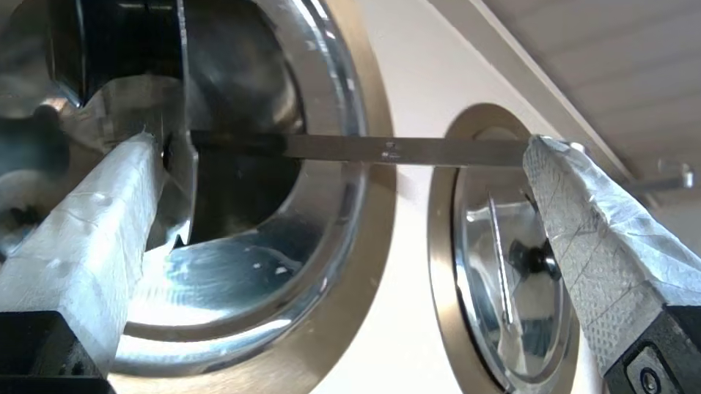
Depth check: which is nearer the camera, pixel column 232, row 90 or pixel column 490, row 236? pixel column 232, row 90
Of pixel column 463, row 181 and pixel column 345, row 225, which one is farther from the camera? pixel column 463, row 181
Tell me the distance from the camera to pixel column 341, row 368. Use centimeters. Just the number. 27.2
How much farther than pixel column 213, row 364 is pixel column 347, row 101 from the camera? Use centimeters. Just the number. 9.5
In three-dimensional space, how far apart are pixel column 345, row 225 and pixel column 341, row 368? Use centimeters. Just the number. 8.1
Estimate how far pixel column 490, row 236 lies from pixel column 347, row 101 in the physical scene. Use centimeters. Just the number. 19.9
